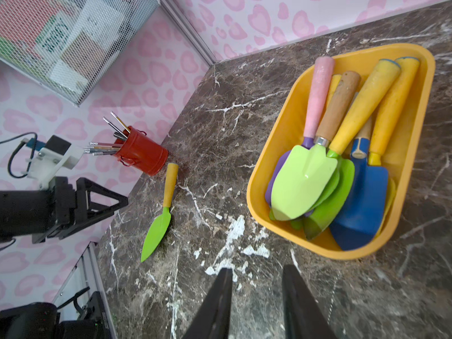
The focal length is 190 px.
How far is it from the fingertips to the longest yellow handle at pixel (x=171, y=172)? (Unit: centimetres) 41.5 cm
